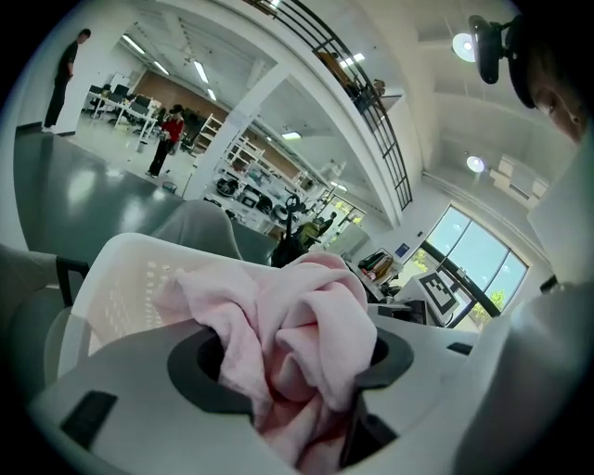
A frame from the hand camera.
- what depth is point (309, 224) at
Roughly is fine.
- approximately 2.3 m
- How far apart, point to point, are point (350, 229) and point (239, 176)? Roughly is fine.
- approximately 4.6 m
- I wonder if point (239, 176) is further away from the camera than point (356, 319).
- yes
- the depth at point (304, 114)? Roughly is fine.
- approximately 2.6 m
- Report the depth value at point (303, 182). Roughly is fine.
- approximately 2.5 m
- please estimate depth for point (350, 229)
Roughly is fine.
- approximately 5.4 m
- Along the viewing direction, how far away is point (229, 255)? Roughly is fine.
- approximately 0.7 m
